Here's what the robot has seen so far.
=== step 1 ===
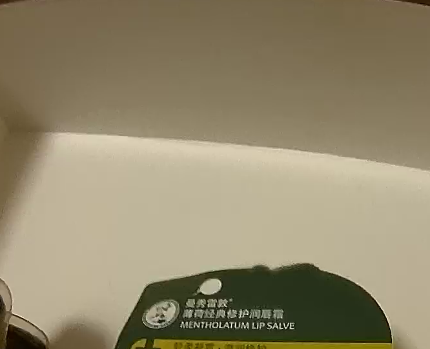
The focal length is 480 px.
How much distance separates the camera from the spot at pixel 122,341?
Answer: Measured from the camera, the spot at pixel 122,341 is 14.2cm away.
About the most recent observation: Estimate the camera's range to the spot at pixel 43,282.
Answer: The spot at pixel 43,282 has a depth from the camera of 24.1cm.
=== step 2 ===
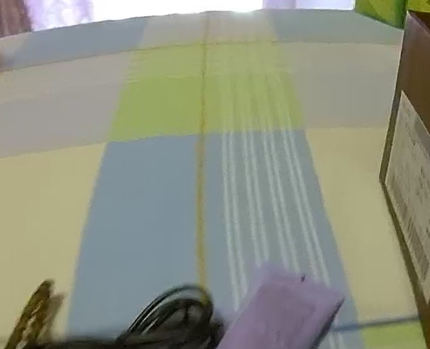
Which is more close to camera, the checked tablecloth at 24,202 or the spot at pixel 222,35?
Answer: Between the checked tablecloth at 24,202 and the spot at pixel 222,35, the one more in the foreground is the checked tablecloth at 24,202.
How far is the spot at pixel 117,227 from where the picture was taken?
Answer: The distance between the lens and the spot at pixel 117,227 is 28.1cm.
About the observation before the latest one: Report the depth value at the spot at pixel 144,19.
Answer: The spot at pixel 144,19 has a depth from the camera of 21.5cm.
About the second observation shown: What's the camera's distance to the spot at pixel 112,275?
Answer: Looking through the camera, the spot at pixel 112,275 is about 25.2cm away.
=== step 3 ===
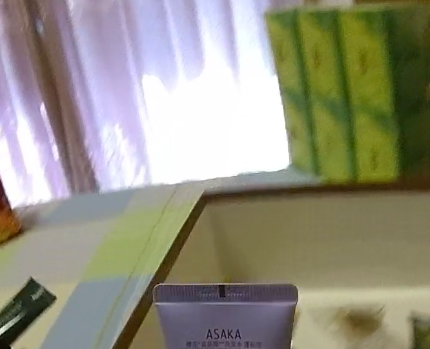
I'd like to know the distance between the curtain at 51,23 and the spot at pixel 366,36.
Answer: The 3D distance between the curtain at 51,23 and the spot at pixel 366,36 comes to 123.7cm.
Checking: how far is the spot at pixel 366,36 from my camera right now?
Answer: The spot at pixel 366,36 appears at a camera distance of 55.2cm.
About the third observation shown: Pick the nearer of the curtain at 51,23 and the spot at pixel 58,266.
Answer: The curtain at 51,23 and the spot at pixel 58,266 differ in depth, and the closer of them is the spot at pixel 58,266.
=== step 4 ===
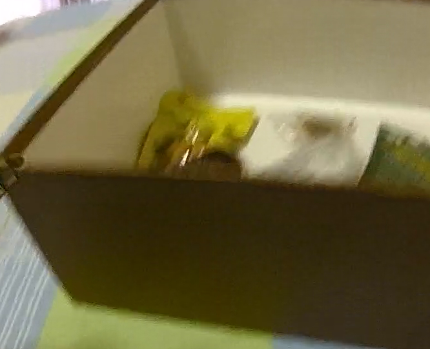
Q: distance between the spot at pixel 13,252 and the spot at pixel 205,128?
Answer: A straight line from the spot at pixel 13,252 to the spot at pixel 205,128 would be 18.0cm long.
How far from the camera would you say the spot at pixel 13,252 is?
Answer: As far as I can tell, the spot at pixel 13,252 is 35.0cm from the camera.
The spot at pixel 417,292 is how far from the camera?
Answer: The camera depth at the spot at pixel 417,292 is 19.9cm.
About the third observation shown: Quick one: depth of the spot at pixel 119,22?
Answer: The distance from the camera to the spot at pixel 119,22 is 156.7cm.
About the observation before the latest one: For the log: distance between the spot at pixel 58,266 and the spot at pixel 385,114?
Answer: Measured in 3D, the distance from the spot at pixel 58,266 to the spot at pixel 385,114 is 46.7cm.
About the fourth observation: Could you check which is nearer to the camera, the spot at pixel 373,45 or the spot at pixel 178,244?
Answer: Depth-wise, of the spot at pixel 373,45 and the spot at pixel 178,244, the nearer is the spot at pixel 178,244.
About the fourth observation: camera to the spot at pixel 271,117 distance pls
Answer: The range from the camera to the spot at pixel 271,117 is 42.0cm.
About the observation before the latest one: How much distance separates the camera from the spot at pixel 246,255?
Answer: The spot at pixel 246,255 sits 46.8cm from the camera.
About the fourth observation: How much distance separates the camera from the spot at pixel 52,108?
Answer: Looking through the camera, the spot at pixel 52,108 is about 27.0cm away.
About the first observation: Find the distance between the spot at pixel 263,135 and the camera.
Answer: The image puts the spot at pixel 263,135 at a depth of 26.2cm.
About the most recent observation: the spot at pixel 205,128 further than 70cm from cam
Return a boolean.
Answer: false
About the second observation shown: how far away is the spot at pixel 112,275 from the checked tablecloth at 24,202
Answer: Measured in 3D, the distance from the checked tablecloth at 24,202 to the spot at pixel 112,275 is 9.7cm.
